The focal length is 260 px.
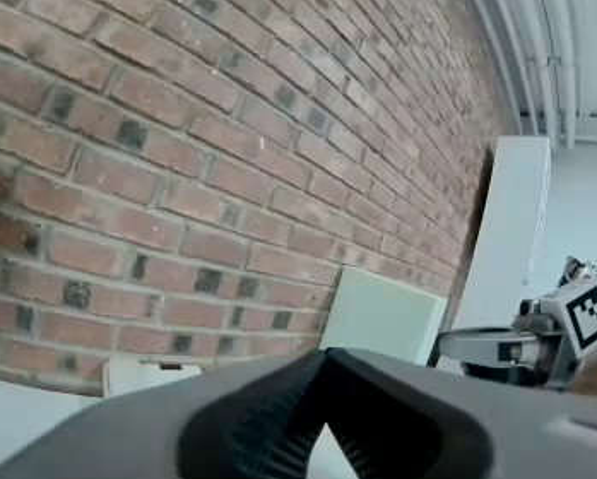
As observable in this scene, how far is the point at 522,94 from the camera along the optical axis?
1409 mm

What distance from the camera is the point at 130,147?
32.2 cm

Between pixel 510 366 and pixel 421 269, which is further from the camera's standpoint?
pixel 421 269

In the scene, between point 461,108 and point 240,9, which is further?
point 461,108

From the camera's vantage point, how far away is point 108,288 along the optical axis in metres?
0.341

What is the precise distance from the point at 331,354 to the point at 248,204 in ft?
1.233

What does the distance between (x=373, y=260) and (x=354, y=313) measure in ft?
0.603

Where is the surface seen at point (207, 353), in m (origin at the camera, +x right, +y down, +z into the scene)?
(-0.171, 0.212, 0.457)

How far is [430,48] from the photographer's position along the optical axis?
26.23 inches

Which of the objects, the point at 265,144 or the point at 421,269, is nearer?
the point at 265,144

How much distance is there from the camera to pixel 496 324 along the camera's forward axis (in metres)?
0.915

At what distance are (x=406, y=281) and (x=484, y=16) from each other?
4.975ft

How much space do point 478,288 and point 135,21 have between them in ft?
4.607

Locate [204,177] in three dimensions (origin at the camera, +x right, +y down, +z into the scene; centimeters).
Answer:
(-14.9, -9.7, 39.3)

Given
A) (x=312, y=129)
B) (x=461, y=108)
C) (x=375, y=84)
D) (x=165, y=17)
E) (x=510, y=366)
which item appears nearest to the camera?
(x=510, y=366)

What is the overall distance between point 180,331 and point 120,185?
0.252 m

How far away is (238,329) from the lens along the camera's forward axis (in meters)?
0.486

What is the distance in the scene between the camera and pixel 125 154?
0.321 m

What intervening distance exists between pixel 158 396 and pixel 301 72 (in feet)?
1.726

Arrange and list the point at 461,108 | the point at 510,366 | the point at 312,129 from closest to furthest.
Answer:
the point at 510,366 < the point at 312,129 < the point at 461,108

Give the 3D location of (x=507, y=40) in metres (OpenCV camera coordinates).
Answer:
(1.267, -1.247, 1.041)

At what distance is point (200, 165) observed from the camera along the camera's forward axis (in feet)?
1.265

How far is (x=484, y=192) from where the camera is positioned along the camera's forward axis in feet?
3.964
